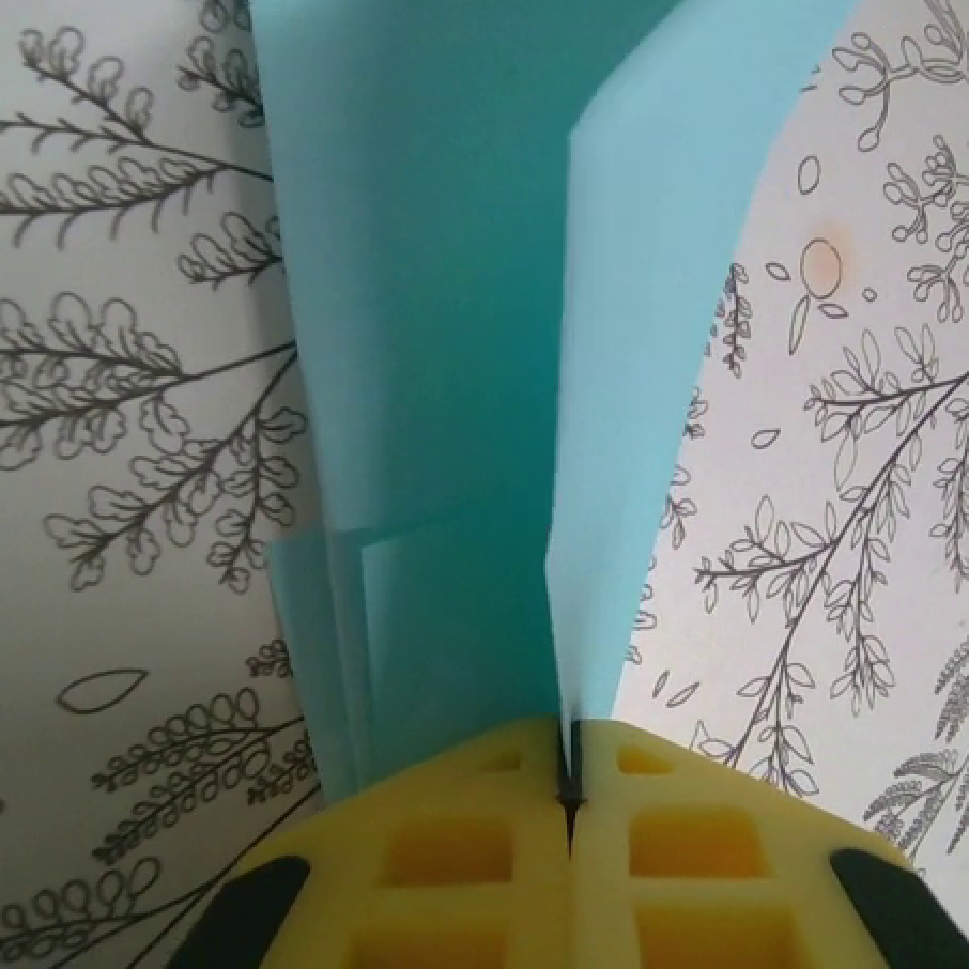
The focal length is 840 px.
Before grasping the creased cyan-blue paper plane @ (525, 133), what lateral and vertical alignment move is needed (millimetres)? Format: JSON Use signs: + is right and up.
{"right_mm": -5, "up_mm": 64}
How far forward must the end effector still travel before its fingertips come level with the creased cyan-blue paper plane @ (525, 133) (millimetres)? Format: JSON
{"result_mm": 26}
